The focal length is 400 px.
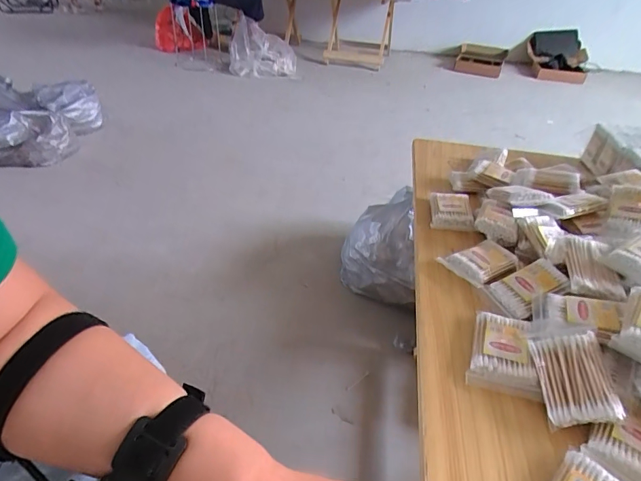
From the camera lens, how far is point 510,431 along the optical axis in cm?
34.1

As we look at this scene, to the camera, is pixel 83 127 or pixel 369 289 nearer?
pixel 369 289

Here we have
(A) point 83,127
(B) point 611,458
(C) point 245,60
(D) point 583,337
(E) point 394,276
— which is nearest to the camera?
(B) point 611,458

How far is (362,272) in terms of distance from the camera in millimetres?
1169

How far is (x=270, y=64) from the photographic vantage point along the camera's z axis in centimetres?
264.5

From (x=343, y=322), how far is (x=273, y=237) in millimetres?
486

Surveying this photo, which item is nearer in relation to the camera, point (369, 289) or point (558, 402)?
point (558, 402)

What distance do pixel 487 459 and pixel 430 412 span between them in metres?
0.053

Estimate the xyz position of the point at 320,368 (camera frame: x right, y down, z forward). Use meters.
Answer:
(0.001, 0.334, 1.056)

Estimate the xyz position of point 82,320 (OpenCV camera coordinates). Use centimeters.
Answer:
(-17.9, 6.0, 30.5)

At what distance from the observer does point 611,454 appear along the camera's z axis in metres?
0.315

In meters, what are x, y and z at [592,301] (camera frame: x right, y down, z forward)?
(0.280, 0.063, 0.417)

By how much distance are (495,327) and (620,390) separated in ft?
0.365

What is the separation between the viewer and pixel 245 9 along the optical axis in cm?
237.5

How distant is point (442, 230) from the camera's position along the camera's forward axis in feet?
1.901

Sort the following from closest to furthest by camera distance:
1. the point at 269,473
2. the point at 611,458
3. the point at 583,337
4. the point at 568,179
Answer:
the point at 269,473, the point at 611,458, the point at 583,337, the point at 568,179

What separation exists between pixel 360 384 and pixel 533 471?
70.5 cm

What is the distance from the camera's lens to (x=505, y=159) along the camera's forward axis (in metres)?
0.744

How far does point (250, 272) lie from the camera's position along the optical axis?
132.9 centimetres

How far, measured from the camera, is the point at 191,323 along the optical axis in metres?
1.184

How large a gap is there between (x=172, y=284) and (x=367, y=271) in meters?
0.627

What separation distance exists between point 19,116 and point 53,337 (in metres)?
1.742

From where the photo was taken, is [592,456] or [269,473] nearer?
[269,473]
